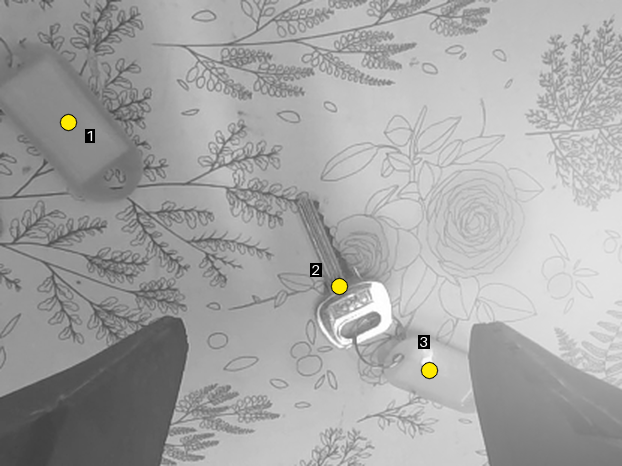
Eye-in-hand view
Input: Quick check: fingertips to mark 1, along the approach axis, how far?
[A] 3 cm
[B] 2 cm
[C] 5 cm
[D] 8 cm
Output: [C]
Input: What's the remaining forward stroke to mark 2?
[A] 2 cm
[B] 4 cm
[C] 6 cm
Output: [B]
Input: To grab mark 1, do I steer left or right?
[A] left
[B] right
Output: [A]
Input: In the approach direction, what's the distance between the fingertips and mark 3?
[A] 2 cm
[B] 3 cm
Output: [A]
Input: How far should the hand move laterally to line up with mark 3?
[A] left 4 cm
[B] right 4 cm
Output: [B]
